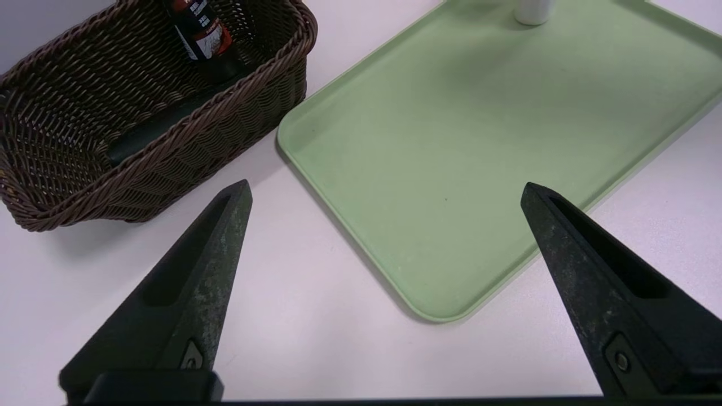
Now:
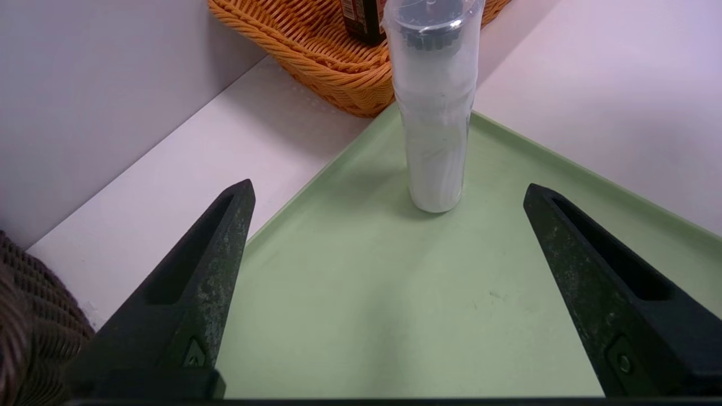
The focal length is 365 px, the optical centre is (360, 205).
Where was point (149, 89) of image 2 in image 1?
out of view
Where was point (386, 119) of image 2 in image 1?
out of view
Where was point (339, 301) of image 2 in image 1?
[460, 70]
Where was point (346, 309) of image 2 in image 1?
[464, 74]
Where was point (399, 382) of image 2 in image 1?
[496, 109]
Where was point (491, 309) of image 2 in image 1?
[561, 78]
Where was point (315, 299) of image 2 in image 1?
[444, 68]
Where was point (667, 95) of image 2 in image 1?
out of view
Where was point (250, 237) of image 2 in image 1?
[399, 35]
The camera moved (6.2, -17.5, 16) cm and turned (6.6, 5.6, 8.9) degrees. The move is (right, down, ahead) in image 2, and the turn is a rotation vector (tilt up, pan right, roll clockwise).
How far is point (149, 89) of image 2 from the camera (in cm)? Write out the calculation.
In image 1: out of view, so can't triangulate
Depth: about 31.8 cm
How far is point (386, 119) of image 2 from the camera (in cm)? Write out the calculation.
In image 1: out of view, so can't triangulate
Depth: about 31.0 cm
